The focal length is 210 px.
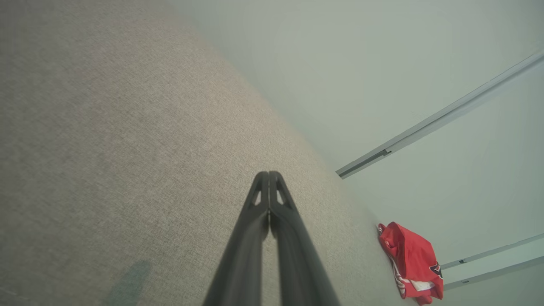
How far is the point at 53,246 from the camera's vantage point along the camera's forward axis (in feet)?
0.39

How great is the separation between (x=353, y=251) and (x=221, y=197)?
11.07 inches

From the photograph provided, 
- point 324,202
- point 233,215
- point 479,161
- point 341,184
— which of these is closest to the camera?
point 233,215

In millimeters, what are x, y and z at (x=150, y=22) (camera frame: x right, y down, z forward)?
(-178, -206, 296)

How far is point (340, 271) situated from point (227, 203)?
0.701 ft

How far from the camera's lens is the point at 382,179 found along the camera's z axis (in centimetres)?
97.5

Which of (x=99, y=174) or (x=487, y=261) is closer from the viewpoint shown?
(x=99, y=174)

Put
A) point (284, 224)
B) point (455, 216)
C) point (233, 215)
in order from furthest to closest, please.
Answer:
point (455, 216) > point (233, 215) > point (284, 224)

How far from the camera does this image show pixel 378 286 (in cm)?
37.9

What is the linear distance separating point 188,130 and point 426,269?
2.128ft

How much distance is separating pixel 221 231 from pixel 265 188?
13.4cm

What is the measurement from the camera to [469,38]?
60.1 cm

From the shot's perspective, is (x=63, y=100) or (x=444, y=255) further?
(x=444, y=255)

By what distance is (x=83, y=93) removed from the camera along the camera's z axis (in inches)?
6.69

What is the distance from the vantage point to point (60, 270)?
11.8 centimetres

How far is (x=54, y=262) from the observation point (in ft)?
0.39

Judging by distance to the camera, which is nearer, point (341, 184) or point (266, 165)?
point (266, 165)

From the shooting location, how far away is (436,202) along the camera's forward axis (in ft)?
3.33

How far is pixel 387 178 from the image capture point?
0.97m

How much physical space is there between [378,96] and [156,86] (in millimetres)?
747

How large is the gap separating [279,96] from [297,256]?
0.76 meters

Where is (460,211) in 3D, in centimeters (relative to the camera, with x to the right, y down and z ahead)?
(95.9, 24.8, 102.4)

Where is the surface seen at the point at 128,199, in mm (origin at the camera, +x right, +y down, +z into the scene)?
(-112, 28, 160)
